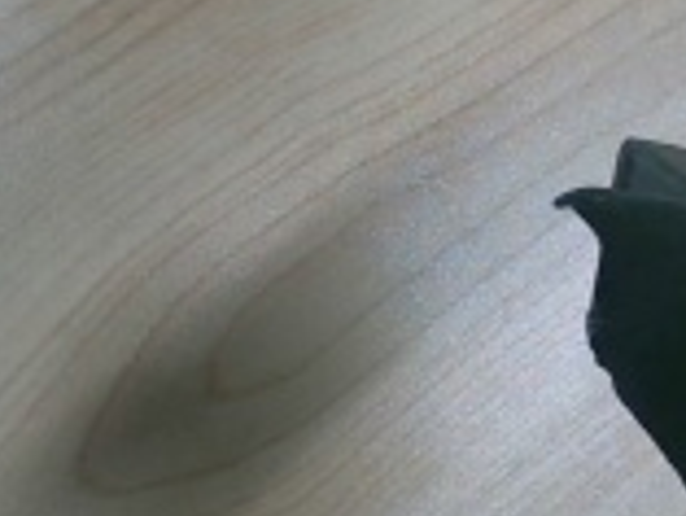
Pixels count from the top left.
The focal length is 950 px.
The actual distance between point column 561, row 102 and point column 683, row 85 is close to 0.020 m.
The actual distance between point column 264, row 352 and point column 2, row 185 is close to 0.044 m.
The actual distance between point column 574, row 369 and point column 408, row 373 is close to 0.025 m.
The range from the camera to point column 408, row 373 is 0.139 m.
Relative to the camera, point column 683, row 85 sits at a depth of 0.152 m.
From the lens, point column 561, row 102 is about 0.148 m away.
The estimated depth of point column 2, row 185 from the camera is 0.129 m.
The camera is separated from point column 264, row 352 by 0.135 m.
